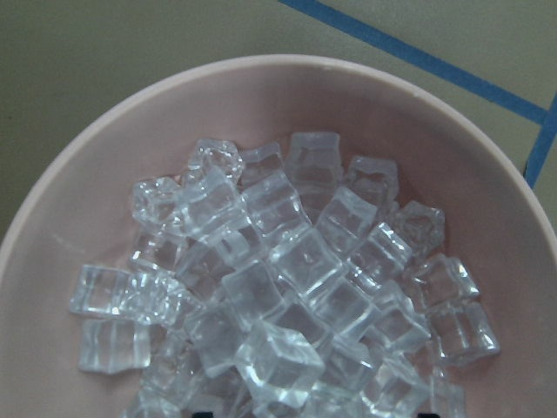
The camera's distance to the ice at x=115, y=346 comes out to 177 millimeters.
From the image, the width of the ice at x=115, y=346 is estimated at 29 millimeters.
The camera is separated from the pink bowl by 159 millimeters.
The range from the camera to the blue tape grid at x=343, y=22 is 238 millimeters.
